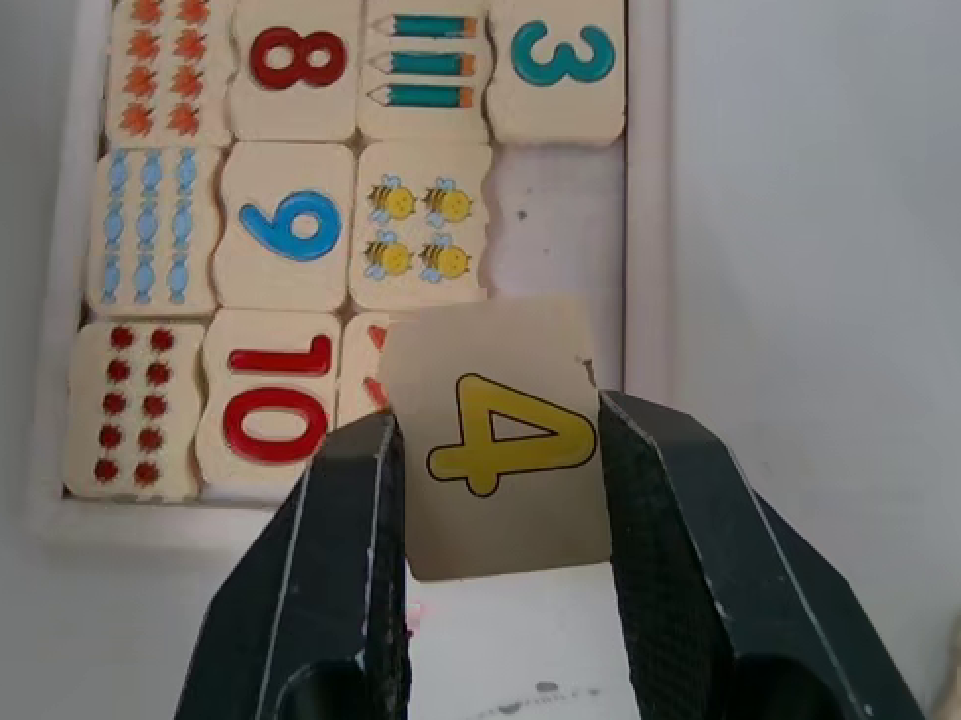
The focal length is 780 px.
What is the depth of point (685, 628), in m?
0.068
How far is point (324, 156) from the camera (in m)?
0.162
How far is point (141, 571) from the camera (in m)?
0.159
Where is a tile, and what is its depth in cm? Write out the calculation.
Pixel: (137, 401)
Edge pixels: (131, 497), (136, 322)
Apparent size = √((136 - 131)² + (497 - 322)²) = 175 px
Physical size ≈ 3.6 cm
Depth = focal length · physical size / apparent size = 780 · 3.6 / 175 = 16.0 cm
